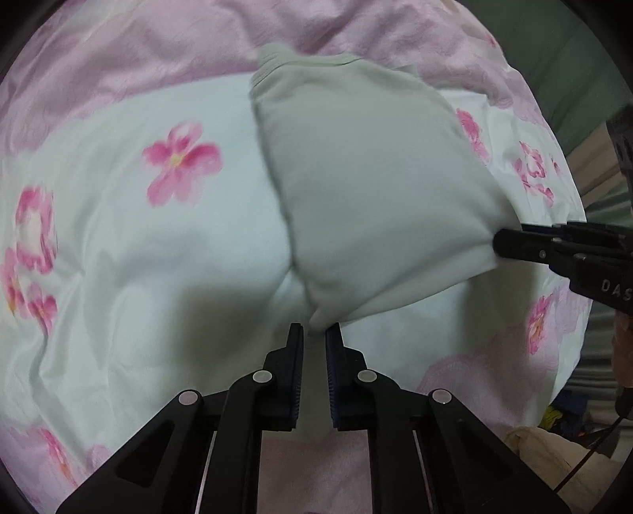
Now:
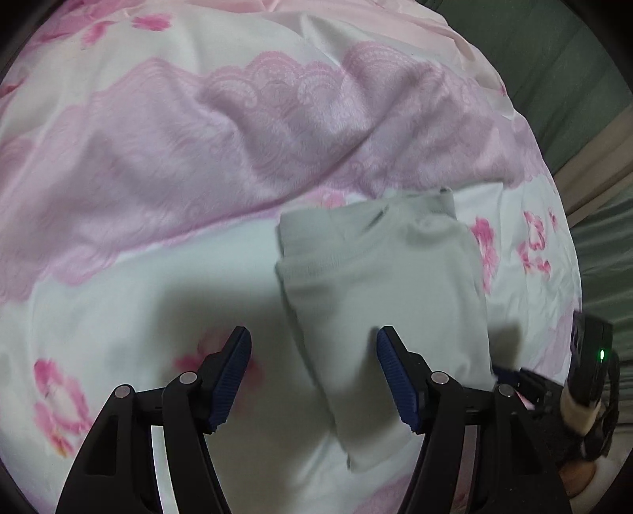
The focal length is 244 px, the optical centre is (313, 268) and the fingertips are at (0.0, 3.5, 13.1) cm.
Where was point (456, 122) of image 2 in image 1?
[419, 24]
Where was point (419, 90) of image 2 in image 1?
out of view
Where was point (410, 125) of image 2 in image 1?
[376, 21]
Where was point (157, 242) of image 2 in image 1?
[163, 86]
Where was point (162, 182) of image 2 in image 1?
[177, 44]
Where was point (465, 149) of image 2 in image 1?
[434, 47]
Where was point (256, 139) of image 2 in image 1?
[251, 20]
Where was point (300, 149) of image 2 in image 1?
[283, 27]
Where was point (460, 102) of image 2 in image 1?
[422, 11]
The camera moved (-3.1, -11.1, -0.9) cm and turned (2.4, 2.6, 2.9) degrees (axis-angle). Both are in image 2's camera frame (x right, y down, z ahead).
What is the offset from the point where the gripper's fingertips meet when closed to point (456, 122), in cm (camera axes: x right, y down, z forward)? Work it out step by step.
Same point in image 1: (419, 24)
Lens distortion: too large to triangulate
Depth ~ 14.3 cm
Right of the camera ~ 11.3 cm
Down from the camera ~ -11.6 cm
Offset = (right, down, depth) - fingertips = (11.3, -11.6, 14.3) - (0.0, 3.5, 13.1) = (11.3, -15.1, 1.2) cm
Between the fingers? no
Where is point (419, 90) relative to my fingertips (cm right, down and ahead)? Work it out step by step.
Same point in image 1: out of view, so can't triangulate
Depth ~ 12.3 cm
Right of the camera ~ 7.4 cm
Down from the camera ~ -12.3 cm
Offset = (right, down, depth) - fingertips = (7.4, -12.3, 12.3) - (0.0, 3.5, 13.1) = (7.4, -15.8, -0.8) cm
Between the fingers? no
